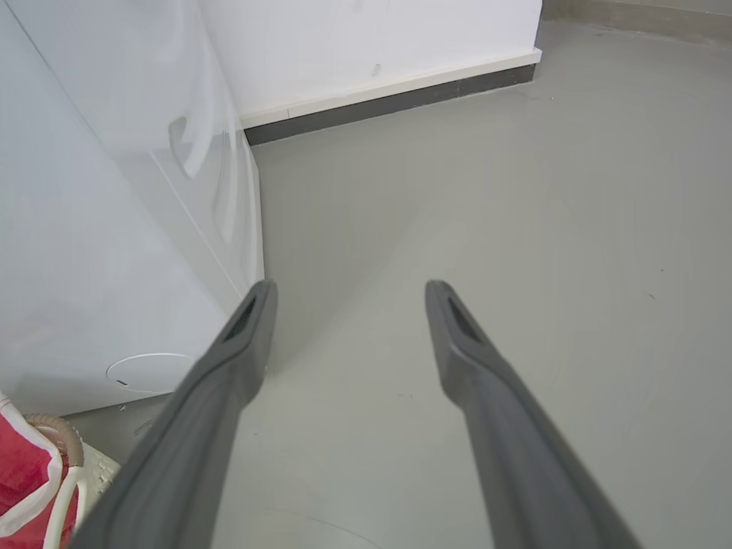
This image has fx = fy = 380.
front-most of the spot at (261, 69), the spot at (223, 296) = spot at (223, 296)
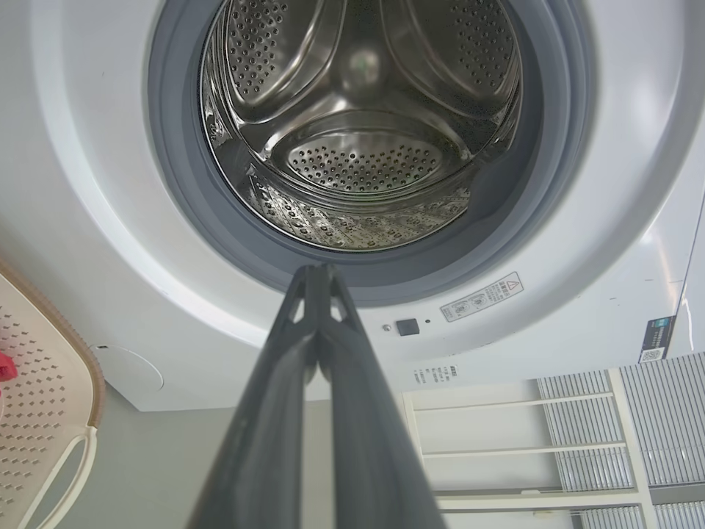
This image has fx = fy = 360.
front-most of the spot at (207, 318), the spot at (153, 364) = spot at (207, 318)
